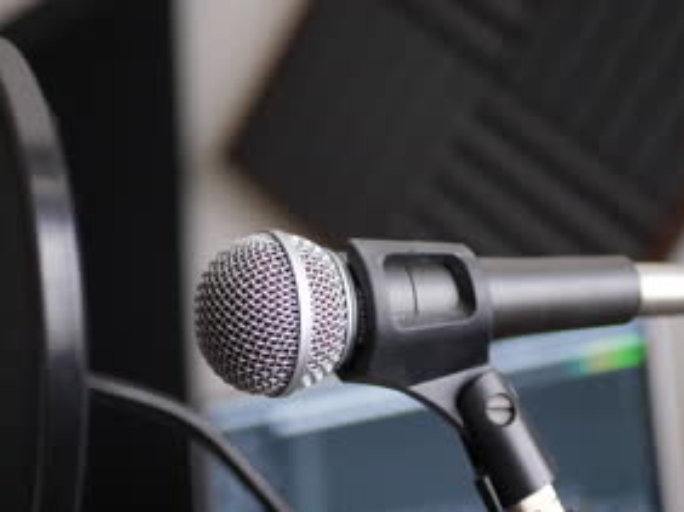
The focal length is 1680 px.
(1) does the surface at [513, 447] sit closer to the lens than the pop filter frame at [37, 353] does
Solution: Nope.
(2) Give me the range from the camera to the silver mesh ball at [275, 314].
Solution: 53.3 cm.
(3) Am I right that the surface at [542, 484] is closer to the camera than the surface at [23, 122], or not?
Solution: Nope.
